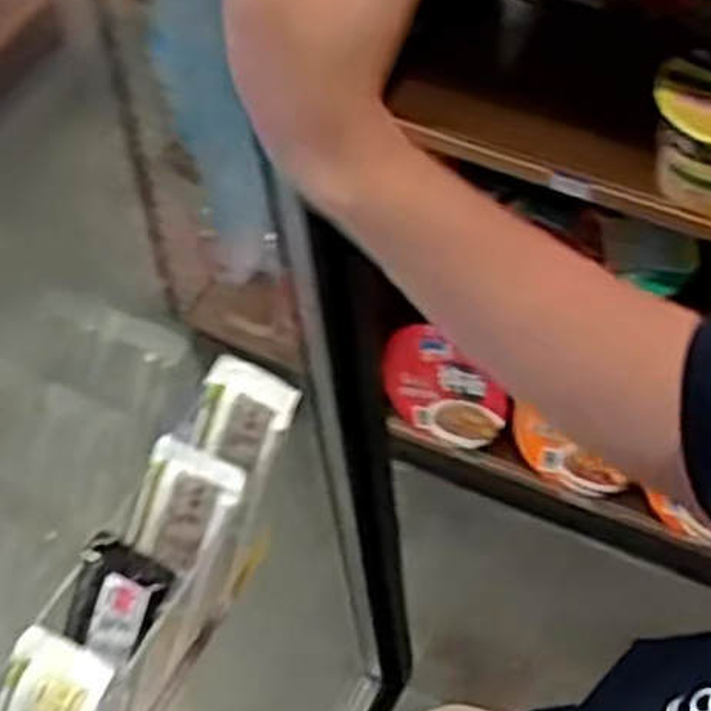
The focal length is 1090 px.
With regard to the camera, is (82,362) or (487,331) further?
(82,362)

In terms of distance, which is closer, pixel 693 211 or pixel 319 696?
pixel 693 211

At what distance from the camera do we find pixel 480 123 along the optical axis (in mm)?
1115

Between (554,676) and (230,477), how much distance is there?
1.127 metres

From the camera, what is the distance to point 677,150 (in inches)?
39.18

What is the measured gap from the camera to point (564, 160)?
110.0 cm

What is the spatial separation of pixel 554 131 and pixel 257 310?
66.1 centimetres

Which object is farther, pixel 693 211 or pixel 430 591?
pixel 430 591

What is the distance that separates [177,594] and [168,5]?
86.4 cm

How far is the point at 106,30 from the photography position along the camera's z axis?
128.5 centimetres

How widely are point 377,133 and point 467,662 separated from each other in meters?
1.249

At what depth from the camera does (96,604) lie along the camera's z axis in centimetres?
50.3

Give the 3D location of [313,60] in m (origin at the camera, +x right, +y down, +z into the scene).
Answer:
(-0.014, -0.098, 0.372)

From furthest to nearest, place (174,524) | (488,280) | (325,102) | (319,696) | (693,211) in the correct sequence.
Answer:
(319,696), (693,211), (174,524), (488,280), (325,102)

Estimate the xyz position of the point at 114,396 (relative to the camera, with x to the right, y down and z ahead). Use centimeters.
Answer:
(-11.8, 2.0, 54.4)

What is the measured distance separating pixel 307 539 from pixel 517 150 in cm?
65.9

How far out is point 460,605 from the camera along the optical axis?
1.560 meters

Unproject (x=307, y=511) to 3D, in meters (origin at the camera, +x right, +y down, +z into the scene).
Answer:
(-0.067, 0.218, 1.515)

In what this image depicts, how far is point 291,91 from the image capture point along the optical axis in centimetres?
37.5

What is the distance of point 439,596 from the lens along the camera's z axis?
1.565 m

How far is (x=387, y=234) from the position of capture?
0.420 m

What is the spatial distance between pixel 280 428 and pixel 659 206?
67.4 centimetres

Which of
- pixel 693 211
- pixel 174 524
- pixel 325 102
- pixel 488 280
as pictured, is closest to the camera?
pixel 325 102
